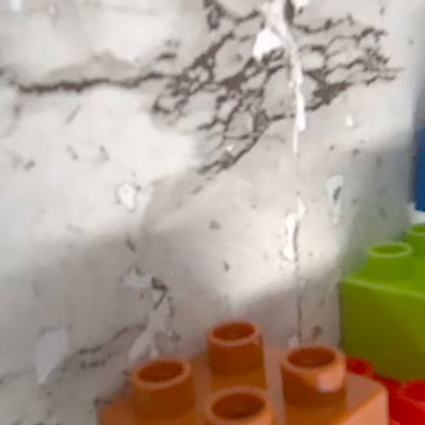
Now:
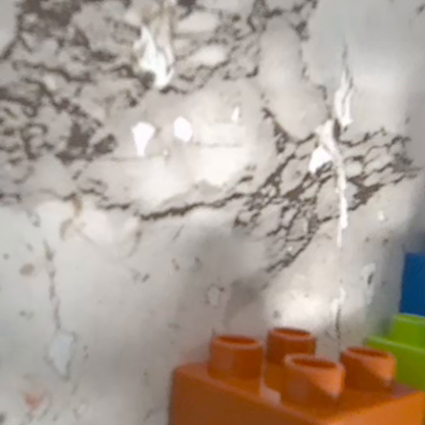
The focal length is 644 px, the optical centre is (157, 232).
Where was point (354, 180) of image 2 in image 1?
[314, 73]
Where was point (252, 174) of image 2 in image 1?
[175, 51]
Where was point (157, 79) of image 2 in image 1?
out of view
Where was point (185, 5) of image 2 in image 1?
out of view
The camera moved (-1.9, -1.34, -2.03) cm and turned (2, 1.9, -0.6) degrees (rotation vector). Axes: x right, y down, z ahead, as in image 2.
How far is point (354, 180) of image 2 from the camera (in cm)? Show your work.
Match in image 1: (314, 73)
Lens distortion: small, but non-square pixels can throw off triangulation
Estimated depth ≈ 15.0 cm
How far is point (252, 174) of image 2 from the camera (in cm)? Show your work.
Match in image 1: (175, 51)
Lens distortion: small, but non-square pixels can throw off triangulation
Estimated depth ≈ 12.6 cm
